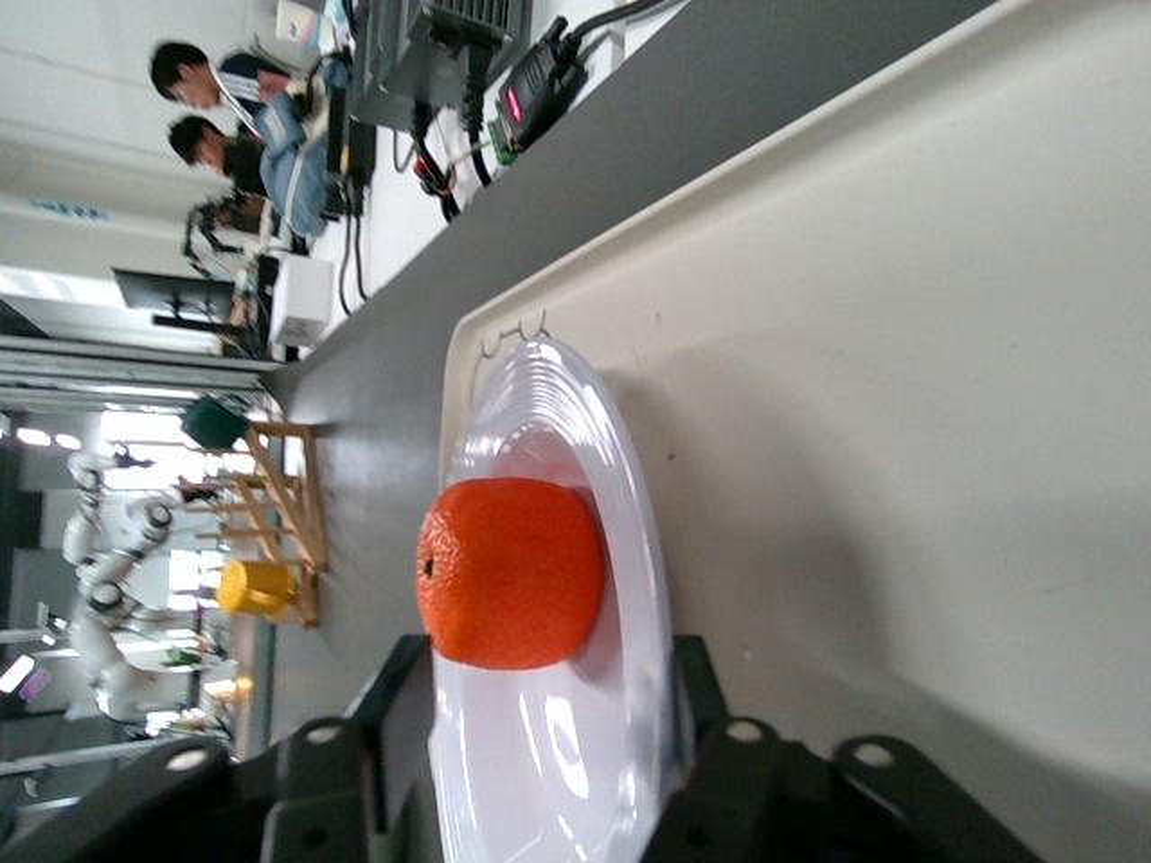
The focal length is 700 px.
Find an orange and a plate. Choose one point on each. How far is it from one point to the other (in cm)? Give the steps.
Orange: pixel (513, 574), depth: about 21.4 cm
Plate: pixel (540, 387), depth: about 22.6 cm
Difference in the image plane: about 5.9 cm
Depth difference = 22.6 - 21.4 = 1.2 cm
Total distance = sqrt(difference in the image plane^2 + depth difference^2) = sqrt(5.9^2 + 1.2^2) = 6.0 cm
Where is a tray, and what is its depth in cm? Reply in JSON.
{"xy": [864, 360], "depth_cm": 15.6}
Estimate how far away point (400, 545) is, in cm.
52.9
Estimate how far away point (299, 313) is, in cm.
100.8
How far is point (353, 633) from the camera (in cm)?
66.9
